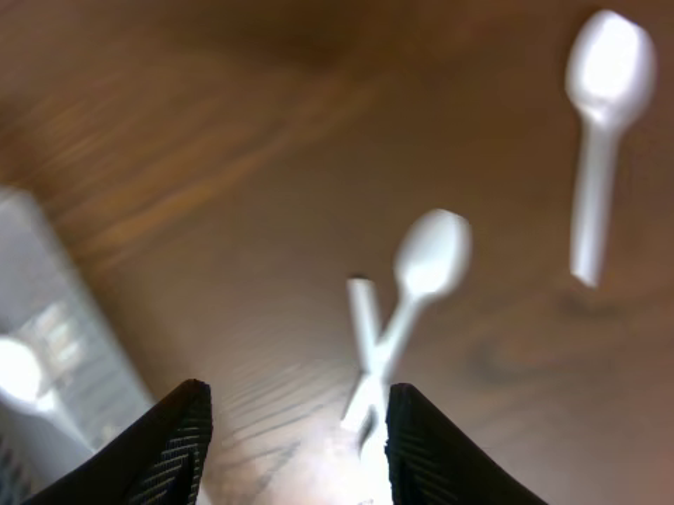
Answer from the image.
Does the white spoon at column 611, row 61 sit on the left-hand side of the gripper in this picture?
no
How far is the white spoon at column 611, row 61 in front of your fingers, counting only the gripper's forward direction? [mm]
~252 mm
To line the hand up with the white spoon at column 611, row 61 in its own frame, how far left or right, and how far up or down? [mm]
right by 206 mm, up by 62 mm
